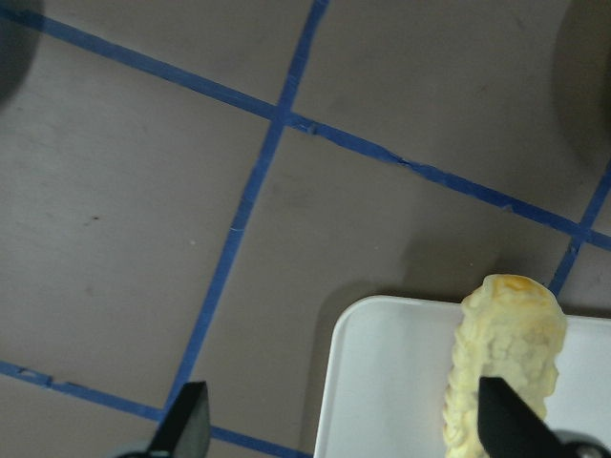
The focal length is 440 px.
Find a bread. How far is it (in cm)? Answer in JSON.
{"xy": [510, 333], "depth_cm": 28.1}
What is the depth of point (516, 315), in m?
0.279
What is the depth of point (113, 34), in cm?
28.3
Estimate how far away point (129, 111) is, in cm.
29.2
